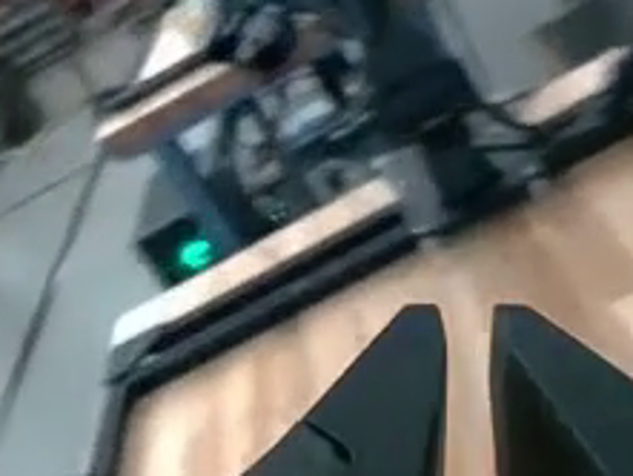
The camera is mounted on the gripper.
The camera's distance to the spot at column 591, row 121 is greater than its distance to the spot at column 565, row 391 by 71.4 cm.
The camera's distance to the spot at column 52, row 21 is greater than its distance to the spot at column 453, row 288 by 492.1 cm.
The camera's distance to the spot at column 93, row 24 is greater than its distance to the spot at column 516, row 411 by 562.5 cm.
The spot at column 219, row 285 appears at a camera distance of 95.3 cm.
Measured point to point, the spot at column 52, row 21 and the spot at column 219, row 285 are 512.0 cm apart.
